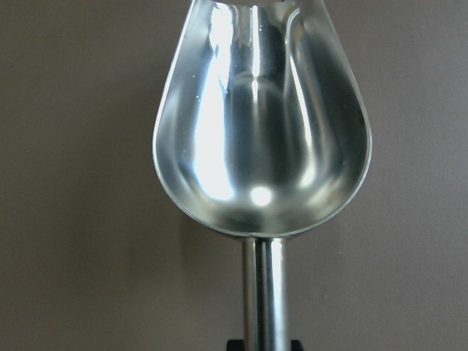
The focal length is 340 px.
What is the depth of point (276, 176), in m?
0.18
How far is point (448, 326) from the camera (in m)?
0.19
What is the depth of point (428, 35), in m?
0.22
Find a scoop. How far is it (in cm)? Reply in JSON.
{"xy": [280, 73], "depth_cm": 19.3}
